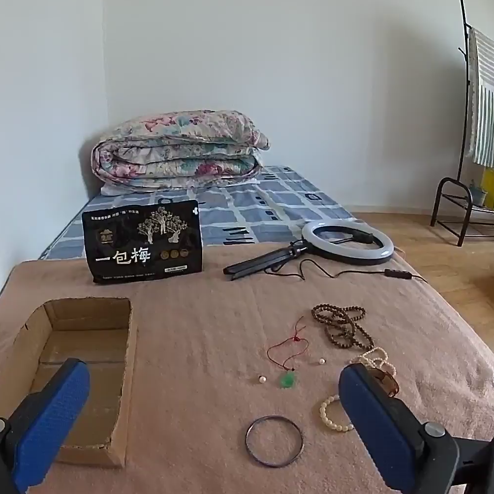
Which of the floral quilt at (186,149) and the black snack bag is at the greater distance from the camera?
Answer: floral quilt
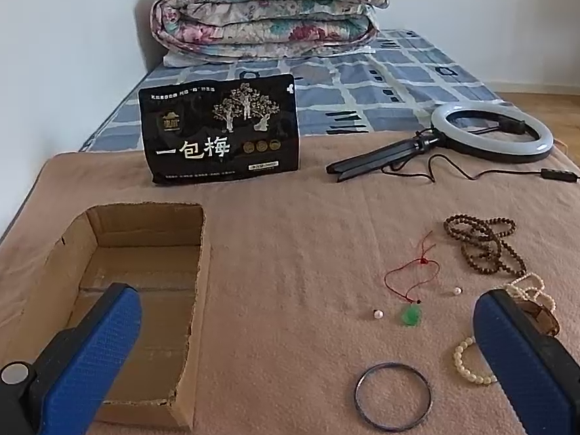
Which of the cardboard box at (150,247) and the black snack bag is at the greater distance from the camera?
Answer: black snack bag
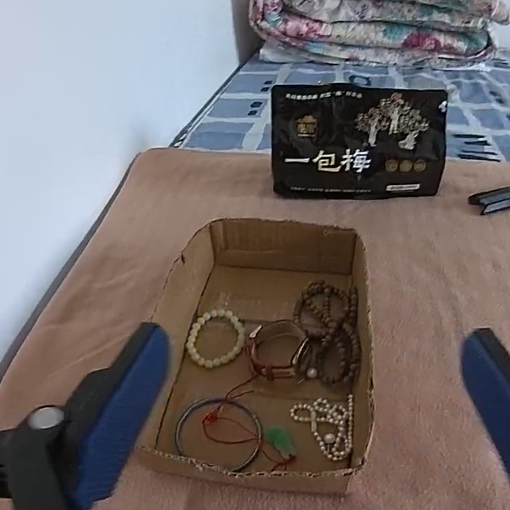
Which of the floral quilt and the black snack bag is at the greater distance from the camera?
Answer: floral quilt
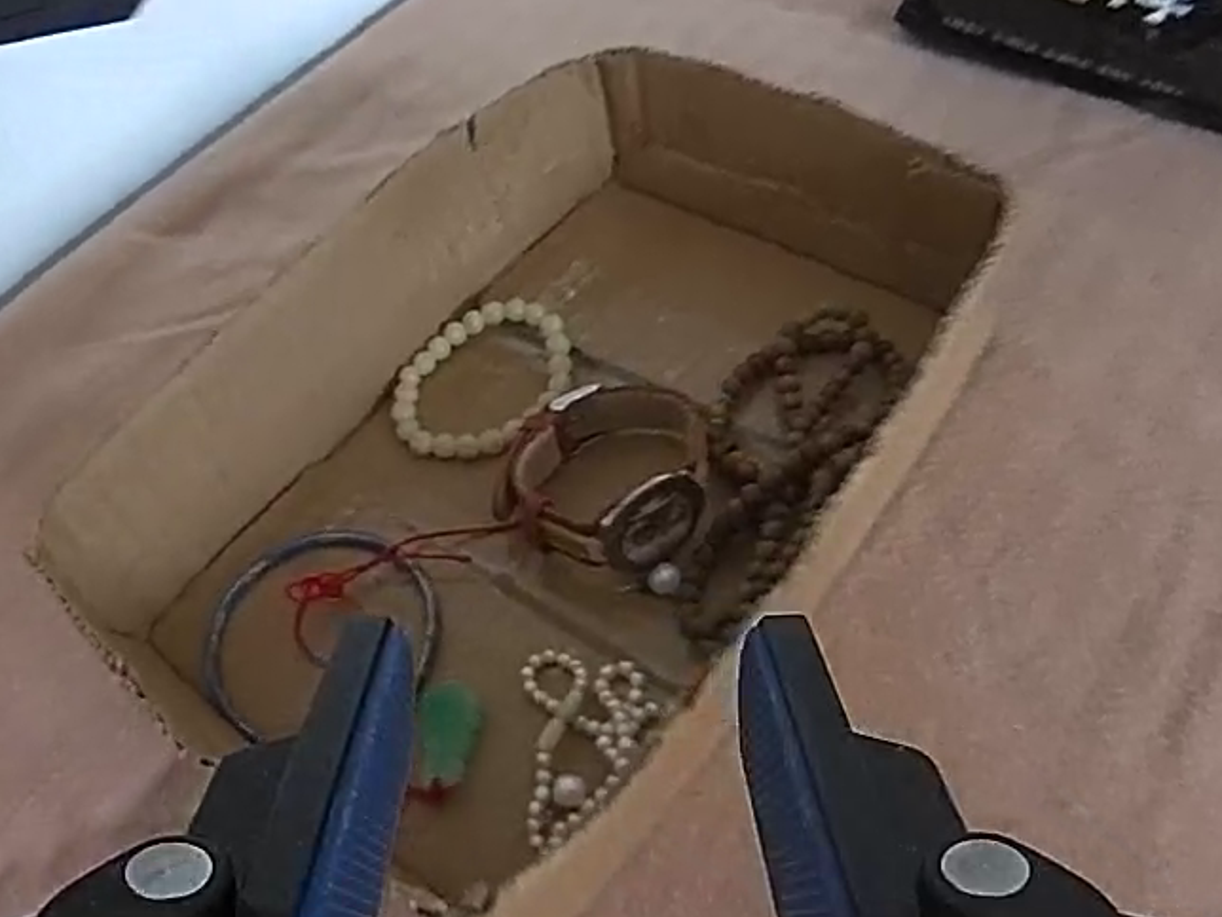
Which of the brown leather watch and the cardboard box at (689,211) is at the greater distance from the camera?
Answer: cardboard box
